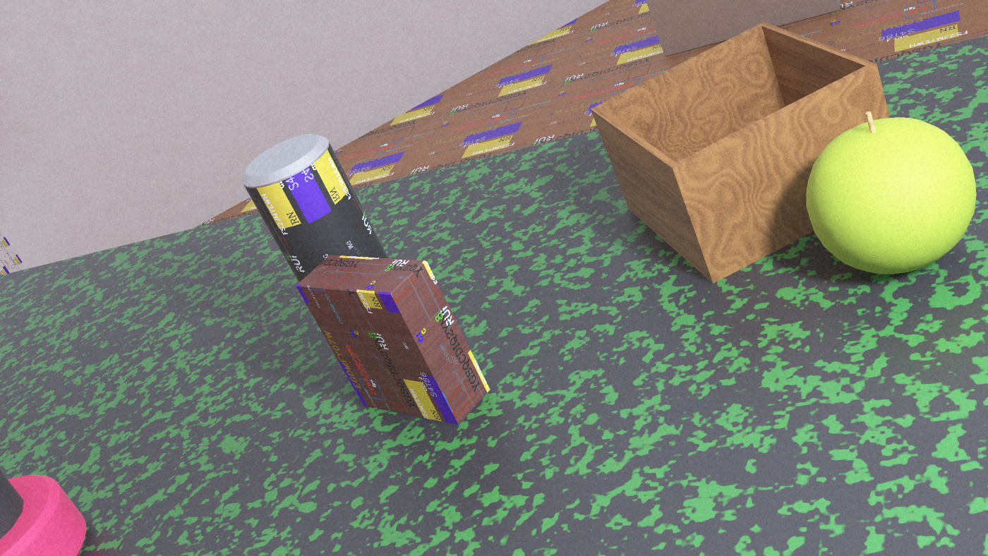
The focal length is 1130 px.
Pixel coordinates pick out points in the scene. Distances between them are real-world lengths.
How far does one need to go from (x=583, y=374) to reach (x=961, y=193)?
0.20m

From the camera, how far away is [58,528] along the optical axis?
0.61 metres

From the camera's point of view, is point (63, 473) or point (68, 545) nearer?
point (68, 545)

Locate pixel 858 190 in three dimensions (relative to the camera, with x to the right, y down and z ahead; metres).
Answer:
(0.165, -0.040, 0.513)

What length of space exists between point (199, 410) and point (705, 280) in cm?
32.6

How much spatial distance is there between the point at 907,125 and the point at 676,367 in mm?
156

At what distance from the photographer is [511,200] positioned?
79.0 cm

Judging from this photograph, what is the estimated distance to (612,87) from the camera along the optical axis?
2921 millimetres

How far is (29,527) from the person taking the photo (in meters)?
0.60

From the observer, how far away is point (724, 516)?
0.46 metres

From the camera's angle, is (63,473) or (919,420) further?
(63,473)

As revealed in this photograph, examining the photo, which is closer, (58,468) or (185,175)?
(58,468)

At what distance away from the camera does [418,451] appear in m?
0.58

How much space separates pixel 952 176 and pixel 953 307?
5.9 cm

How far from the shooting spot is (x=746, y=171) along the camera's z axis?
58.3 centimetres

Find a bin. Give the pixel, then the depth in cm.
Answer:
[748,168], 58.3 cm

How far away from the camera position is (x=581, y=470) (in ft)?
1.70

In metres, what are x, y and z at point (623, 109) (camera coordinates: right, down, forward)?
(0.078, -0.102, 0.679)
